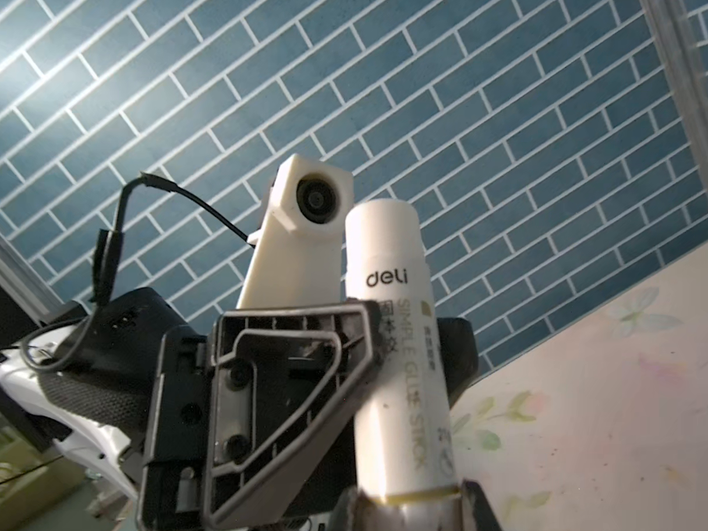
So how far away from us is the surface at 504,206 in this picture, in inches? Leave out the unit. 24.4
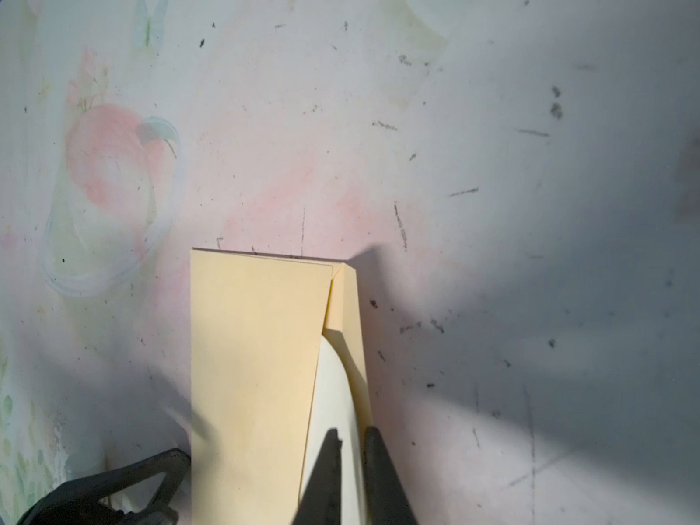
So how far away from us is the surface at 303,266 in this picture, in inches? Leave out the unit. 5.4
